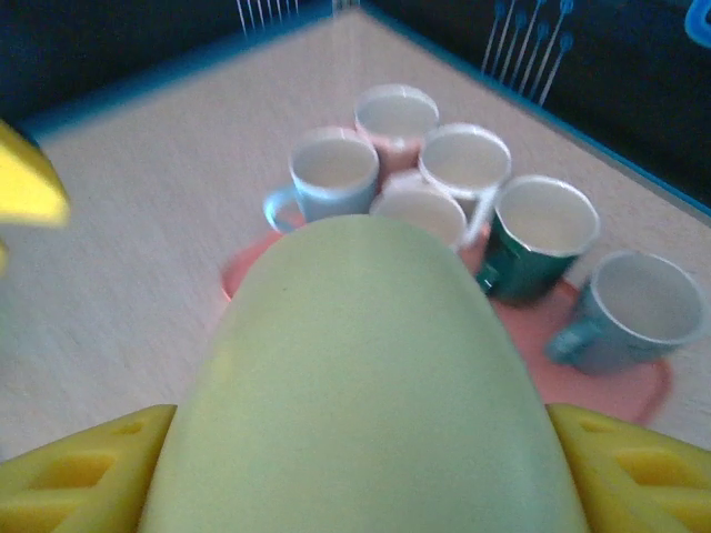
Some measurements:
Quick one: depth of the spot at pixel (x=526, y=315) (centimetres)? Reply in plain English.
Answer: About 43.0 centimeters from the camera.
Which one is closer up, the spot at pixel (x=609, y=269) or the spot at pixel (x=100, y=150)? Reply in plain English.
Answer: The spot at pixel (x=609, y=269).
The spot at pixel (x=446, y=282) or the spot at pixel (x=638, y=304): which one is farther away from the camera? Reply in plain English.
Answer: The spot at pixel (x=638, y=304).
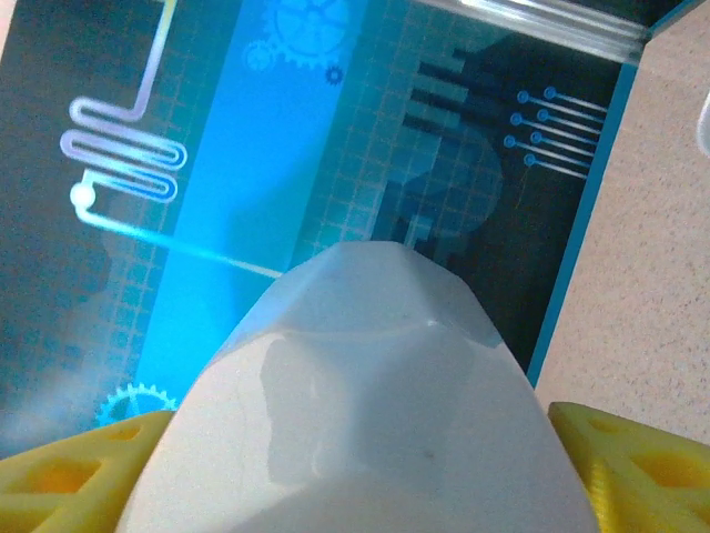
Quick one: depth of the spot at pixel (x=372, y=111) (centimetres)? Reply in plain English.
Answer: About 68.1 centimeters from the camera.
